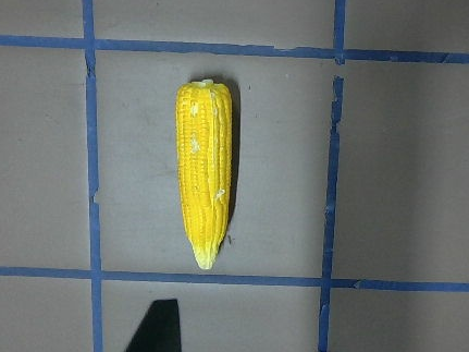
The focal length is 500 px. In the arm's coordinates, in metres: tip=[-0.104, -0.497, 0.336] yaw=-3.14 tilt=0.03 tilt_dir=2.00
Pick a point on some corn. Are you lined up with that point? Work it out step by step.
Corn: pixel (204, 101)
Going straight down, the gripper lands at: (300, 137)
Offset right in the picture ~ -0.086 m
Offset up in the picture ~ 0.041 m
Picture right, in the arm's axes = (cos(yaw), sin(yaw)) = (cos(-3.14), sin(-3.14)) = (-1.000, -0.002)
Picture up, in the arm's axes = (-sin(yaw), cos(yaw)) = (0.002, -1.000)
Move = offset right * picture right + offset up * picture up = -0.086 * (-1.000, -0.002) + 0.041 * (0.002, -1.000) = (0.086, -0.041) m
Goal = tip + move = (-0.104, -0.497) + (0.086, -0.041) = (-0.018, -0.538) m
Length of the move = sqrt(0.086**2 + (-0.041)**2) = 0.095 m
Lined up (within 0.02 m)? 0.095 >= 0.02, so no
